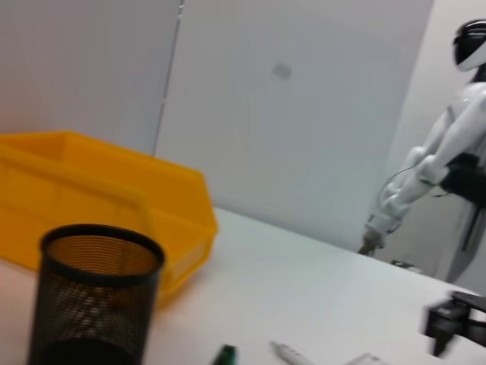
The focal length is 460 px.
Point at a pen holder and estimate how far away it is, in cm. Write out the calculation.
Position in the image: (95, 305)
Edge pixels: (37, 291), (154, 304)
Span in pixels = √((154 - 37)² + (304 - 291)²) = 118 px
Physical span ≈ 7.3 cm
Depth = focal length · physical span / span in pixels = 460 · 7.3 / 118 = 28.5 cm
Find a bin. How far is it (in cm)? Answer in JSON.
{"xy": [99, 198], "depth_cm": 41.1}
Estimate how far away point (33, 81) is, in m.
0.521
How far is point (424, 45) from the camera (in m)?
2.361
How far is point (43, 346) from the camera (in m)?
0.292
